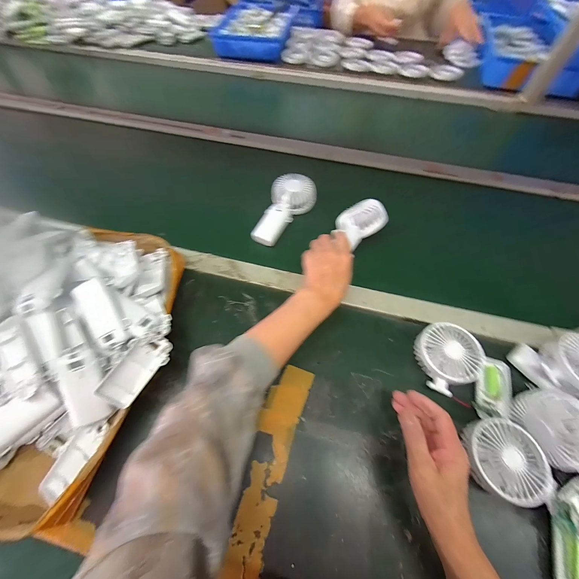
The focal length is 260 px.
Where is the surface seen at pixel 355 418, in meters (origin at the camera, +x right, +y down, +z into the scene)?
(0.096, 0.188, 0.382)

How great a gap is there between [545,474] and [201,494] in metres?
0.40

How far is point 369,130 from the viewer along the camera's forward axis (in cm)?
91.3

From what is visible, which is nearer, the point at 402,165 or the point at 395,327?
the point at 395,327

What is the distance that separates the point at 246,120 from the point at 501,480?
1030 mm

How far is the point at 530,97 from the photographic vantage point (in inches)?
30.04

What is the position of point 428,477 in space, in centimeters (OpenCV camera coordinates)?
(14.2, 19.2, 26.8)

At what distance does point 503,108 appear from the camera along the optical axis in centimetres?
79.7

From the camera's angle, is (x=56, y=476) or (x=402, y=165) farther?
(x=402, y=165)

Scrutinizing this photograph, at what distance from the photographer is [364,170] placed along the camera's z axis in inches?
27.45

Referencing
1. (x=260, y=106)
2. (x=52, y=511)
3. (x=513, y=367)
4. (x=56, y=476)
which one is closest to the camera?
(x=52, y=511)

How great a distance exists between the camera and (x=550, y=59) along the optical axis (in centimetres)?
71.0

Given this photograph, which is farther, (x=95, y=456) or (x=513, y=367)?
(x=513, y=367)

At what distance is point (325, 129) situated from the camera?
0.91 metres

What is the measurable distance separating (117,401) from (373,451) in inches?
13.70

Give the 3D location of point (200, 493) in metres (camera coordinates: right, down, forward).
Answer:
(-0.067, 0.155, 0.199)

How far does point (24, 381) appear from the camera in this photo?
0.32m

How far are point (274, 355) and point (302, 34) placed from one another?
4.148ft

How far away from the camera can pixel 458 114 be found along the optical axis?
33.06 inches

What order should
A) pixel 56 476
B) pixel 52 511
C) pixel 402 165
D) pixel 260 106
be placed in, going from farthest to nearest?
pixel 260 106 > pixel 402 165 > pixel 56 476 > pixel 52 511

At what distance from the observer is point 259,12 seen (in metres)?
1.00

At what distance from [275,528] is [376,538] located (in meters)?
0.12

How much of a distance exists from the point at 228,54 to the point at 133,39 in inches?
14.35
